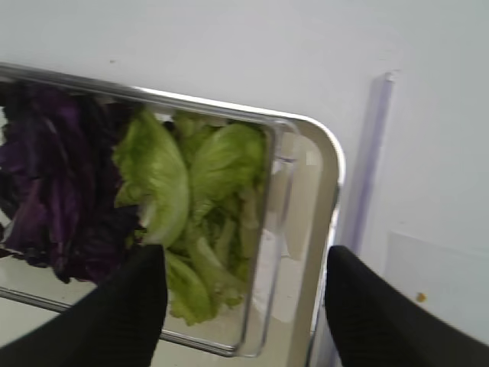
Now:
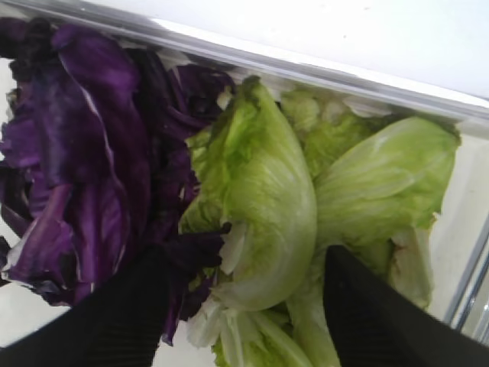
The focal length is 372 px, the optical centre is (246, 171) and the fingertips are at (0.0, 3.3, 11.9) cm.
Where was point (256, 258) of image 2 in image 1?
[159, 214]
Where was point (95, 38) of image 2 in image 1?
[52, 91]
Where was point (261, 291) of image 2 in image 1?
[165, 234]
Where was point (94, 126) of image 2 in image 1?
[55, 141]
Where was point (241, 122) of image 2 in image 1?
[133, 129]
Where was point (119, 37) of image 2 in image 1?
[68, 89]
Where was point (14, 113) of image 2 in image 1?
[6, 139]
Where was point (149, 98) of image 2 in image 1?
[91, 125]
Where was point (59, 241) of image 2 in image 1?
[38, 218]
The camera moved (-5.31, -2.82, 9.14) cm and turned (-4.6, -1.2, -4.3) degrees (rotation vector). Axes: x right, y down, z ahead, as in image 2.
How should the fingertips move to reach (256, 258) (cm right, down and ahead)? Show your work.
Match in image 1: (159, 214)
Lens distortion: small
With the camera's turn undone = (159, 214) rotated by (4.6, 1.2, 4.3) degrees = (166, 178)
Shift in x = 166 - 256 = -90 px
Pixels from centre = 166 - 246 = -80 px
Depth = (focal length * move right - pixels from centre * move ahead) / shift = (372 * (-5.31) - (-80) * 9.14) / (-90) = (-1975.32 - (-731.2)) / (-90) = -1244.12 / (-90) = 13.8 cm
Right of the camera = (x - centre x) * depth / focal length = (256 - 246) * 13.8 / 372 = 0.4 cm
Down from the camera = (y - centre y) * depth / focal length = (258 - 171) * 13.8 / 372 = 3.2 cm
Offset = (right, down, depth) - fingertips = (0.4, 3.2, 13.8) - (0.0, 3.3, 11.9) = (0.4, -0.1, 1.9) cm
Between the fingers? no
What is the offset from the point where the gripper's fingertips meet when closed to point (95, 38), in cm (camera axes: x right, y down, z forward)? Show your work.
Match in image 1: (52, 91)
Lens distortion: small, but the parallax is too slight for a reliable depth
Depth by eye ~ 12.9 cm
Right of the camera = (x - centre x) * depth / focal length = (95 - 246) * 12.9 / 372 = -5.2 cm
Down from the camera = (y - centre y) * depth / focal length = (38 - 171) * 12.9 / 372 = -4.6 cm
Offset = (right, down, depth) - fingertips = (-5.2, -4.6, 12.9) - (0.0, 3.3, 11.9) = (-5.2, -7.9, 1.0) cm
Between the fingers? no
